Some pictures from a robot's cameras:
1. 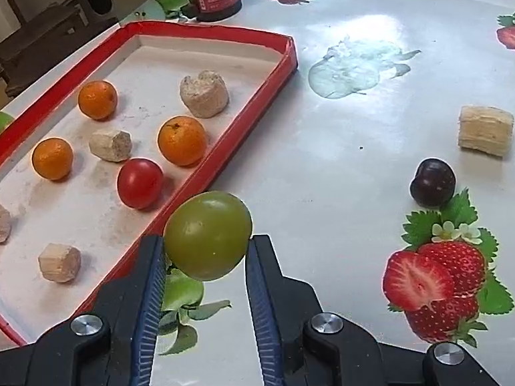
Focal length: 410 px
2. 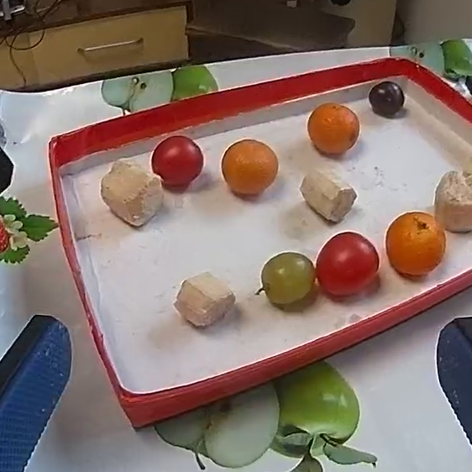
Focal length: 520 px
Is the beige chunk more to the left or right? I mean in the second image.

Left.

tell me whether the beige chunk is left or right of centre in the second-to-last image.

Right.

